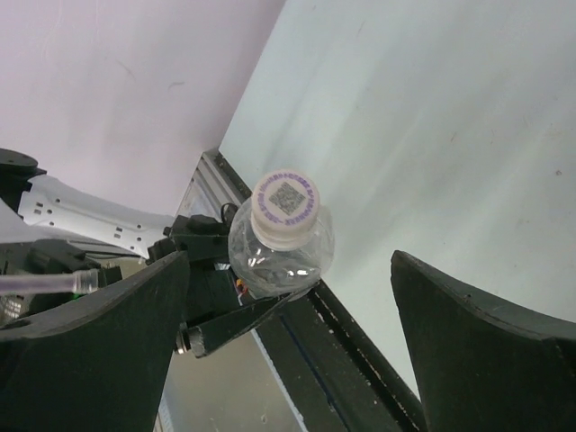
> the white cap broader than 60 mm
Nope.
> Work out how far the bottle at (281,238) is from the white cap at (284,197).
20 mm.
